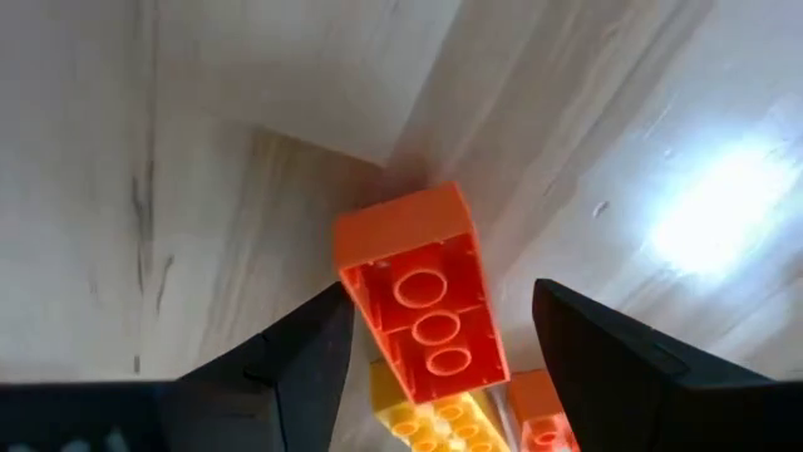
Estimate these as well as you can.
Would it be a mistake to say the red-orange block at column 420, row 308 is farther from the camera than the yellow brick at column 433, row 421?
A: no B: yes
B
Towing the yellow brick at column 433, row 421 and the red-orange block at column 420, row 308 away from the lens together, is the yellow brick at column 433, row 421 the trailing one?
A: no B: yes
A
